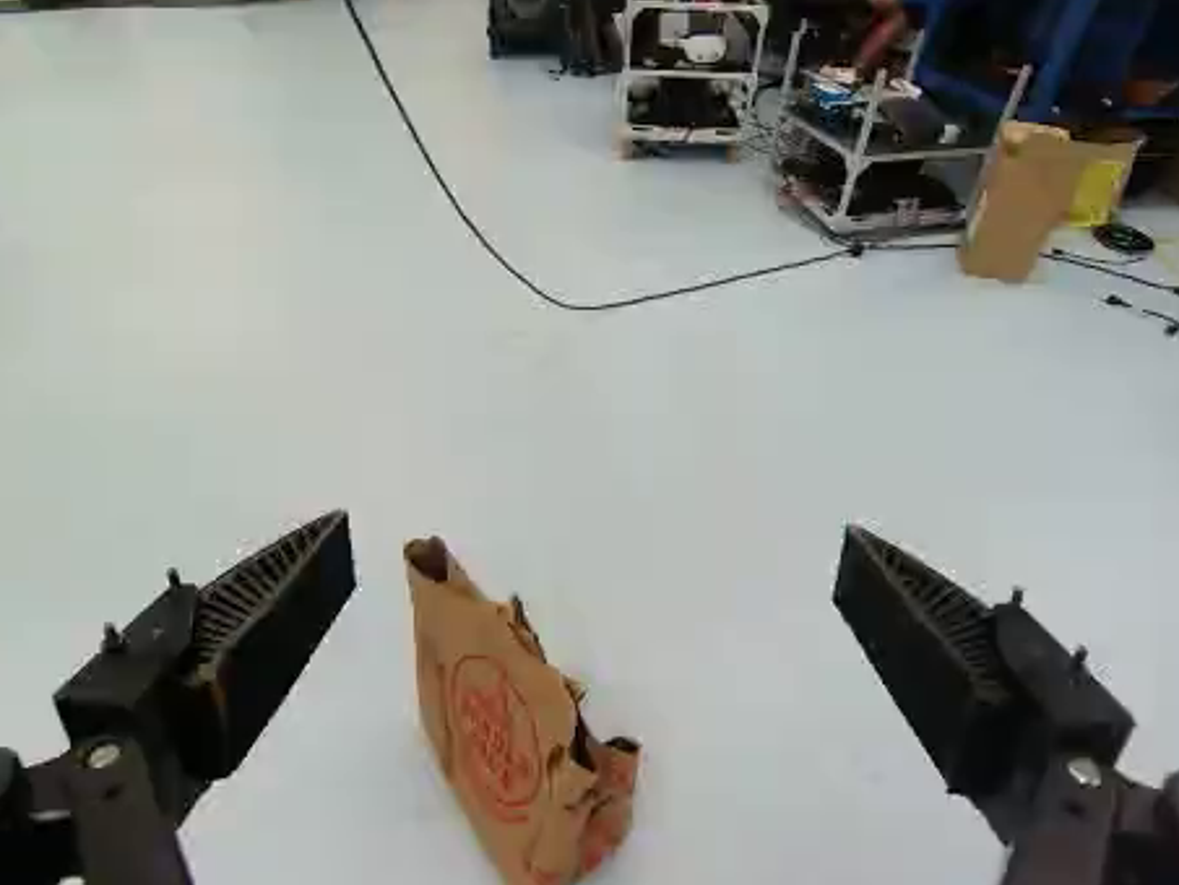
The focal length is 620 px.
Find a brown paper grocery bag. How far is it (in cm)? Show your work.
Pixel: (508, 735)
Edges: (414, 540), (597, 864)
Span in pixels = sqrt((597 - 414)^2 + (864 - 540)^2) = 372 px
Physical span: about 47.7 cm
Distance = focal length * physical span / span in pixels = 620 * 47.7 / 372 = 79.5 cm
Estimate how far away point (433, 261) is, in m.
2.09
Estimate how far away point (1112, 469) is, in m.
1.42
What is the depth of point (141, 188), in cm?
249.5
